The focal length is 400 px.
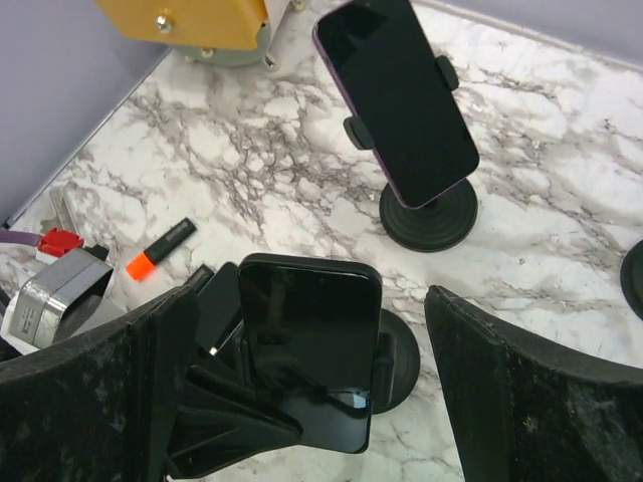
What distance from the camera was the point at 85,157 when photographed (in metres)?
0.632

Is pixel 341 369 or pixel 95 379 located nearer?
pixel 95 379

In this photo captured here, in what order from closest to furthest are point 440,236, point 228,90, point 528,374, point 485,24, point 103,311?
point 528,374 → point 103,311 → point 440,236 → point 485,24 → point 228,90

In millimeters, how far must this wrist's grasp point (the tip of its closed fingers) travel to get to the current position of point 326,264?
34

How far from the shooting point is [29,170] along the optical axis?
64.6cm

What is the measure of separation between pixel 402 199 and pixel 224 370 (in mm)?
171

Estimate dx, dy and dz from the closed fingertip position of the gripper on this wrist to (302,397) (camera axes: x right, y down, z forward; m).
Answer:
(-0.007, 0.070, 0.080)

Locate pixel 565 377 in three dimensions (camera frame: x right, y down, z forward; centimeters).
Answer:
(4.0, 2.2, 6.4)

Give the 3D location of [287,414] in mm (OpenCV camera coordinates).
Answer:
(-23, 106, 243)

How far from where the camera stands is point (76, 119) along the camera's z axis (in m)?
0.665

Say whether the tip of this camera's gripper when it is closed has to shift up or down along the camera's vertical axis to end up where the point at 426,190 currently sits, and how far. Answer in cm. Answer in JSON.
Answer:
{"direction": "up", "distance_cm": 5.9}

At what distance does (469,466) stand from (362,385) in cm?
11.1

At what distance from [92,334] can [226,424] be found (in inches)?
6.73

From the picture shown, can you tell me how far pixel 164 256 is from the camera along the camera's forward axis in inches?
20.52

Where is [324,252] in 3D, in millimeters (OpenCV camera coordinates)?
(-1, 11, 480)

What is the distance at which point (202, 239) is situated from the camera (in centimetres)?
52.6

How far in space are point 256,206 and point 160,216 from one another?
0.146 m

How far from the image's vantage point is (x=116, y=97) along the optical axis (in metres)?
0.698

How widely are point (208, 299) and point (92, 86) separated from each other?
45.4 cm

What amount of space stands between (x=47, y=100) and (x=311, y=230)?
19.21 inches

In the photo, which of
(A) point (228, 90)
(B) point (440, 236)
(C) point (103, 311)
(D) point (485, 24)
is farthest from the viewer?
(A) point (228, 90)

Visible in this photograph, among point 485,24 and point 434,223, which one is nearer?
point 434,223

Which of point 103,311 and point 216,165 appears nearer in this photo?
point 103,311

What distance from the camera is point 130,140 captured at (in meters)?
0.622

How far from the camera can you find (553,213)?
1.430 ft

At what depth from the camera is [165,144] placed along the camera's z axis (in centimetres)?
60.2

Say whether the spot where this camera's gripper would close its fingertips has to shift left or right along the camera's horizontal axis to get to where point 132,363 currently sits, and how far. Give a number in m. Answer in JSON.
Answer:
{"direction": "left", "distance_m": 0.043}
